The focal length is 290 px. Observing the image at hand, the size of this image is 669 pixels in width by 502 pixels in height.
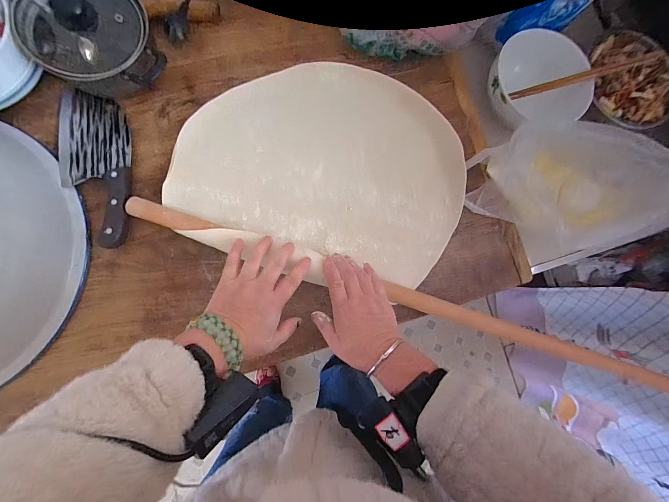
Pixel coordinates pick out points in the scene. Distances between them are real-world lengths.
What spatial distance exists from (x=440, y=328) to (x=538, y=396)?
1.474ft

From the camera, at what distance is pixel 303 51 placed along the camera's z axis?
476 mm

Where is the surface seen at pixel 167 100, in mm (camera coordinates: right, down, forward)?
(-251, -227, 444)

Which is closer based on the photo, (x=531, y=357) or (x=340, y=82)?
(x=340, y=82)

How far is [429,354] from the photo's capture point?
1246 millimetres

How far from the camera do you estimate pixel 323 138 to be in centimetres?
44.9

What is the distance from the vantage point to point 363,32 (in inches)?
17.90

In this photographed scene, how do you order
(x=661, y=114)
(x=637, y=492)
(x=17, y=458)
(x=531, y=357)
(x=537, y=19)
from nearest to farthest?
(x=17, y=458) → (x=637, y=492) → (x=537, y=19) → (x=661, y=114) → (x=531, y=357)

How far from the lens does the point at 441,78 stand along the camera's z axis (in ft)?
1.645

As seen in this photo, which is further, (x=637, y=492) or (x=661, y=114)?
(x=661, y=114)

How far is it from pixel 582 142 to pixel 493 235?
183 millimetres

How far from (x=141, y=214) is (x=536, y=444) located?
0.494 meters

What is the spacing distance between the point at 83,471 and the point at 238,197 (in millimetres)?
328

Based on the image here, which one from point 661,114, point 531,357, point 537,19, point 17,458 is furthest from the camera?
point 531,357

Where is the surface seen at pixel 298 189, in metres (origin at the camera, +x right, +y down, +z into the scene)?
(-0.054, -0.092, 0.443)

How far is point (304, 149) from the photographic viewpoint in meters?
0.446

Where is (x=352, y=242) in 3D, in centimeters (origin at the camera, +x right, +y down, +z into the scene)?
(2.7, -1.3, 44.7)

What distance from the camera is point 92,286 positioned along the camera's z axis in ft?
1.322

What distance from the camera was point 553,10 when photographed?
1.461ft

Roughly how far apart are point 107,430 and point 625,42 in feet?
2.848

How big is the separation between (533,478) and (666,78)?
65.8 centimetres

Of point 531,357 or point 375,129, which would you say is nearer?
point 375,129

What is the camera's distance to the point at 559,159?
18.52 inches
